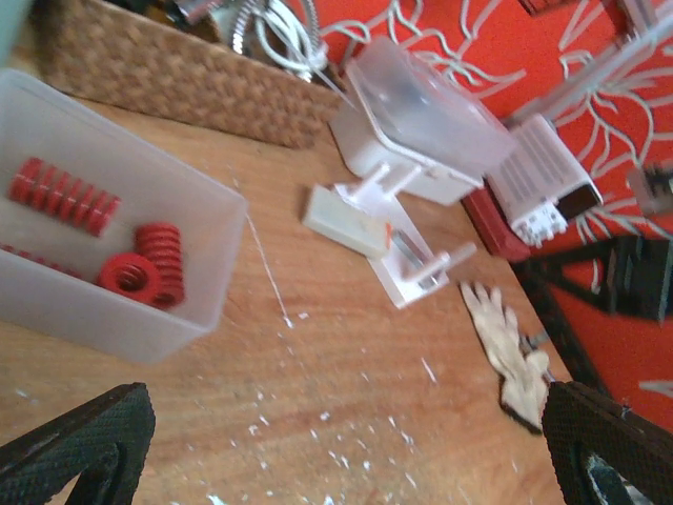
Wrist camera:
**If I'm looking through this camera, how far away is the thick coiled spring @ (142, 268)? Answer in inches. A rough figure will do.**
9 inches.

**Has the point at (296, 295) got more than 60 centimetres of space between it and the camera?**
no

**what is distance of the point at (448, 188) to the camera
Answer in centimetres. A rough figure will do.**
It's about 65 centimetres away.

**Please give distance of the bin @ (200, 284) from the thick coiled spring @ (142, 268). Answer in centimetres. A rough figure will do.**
~4 centimetres

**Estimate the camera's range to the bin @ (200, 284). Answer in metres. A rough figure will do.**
The bin @ (200, 284) sits about 0.25 metres away.

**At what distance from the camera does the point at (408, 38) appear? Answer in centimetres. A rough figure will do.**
Estimated at 62 centimetres.

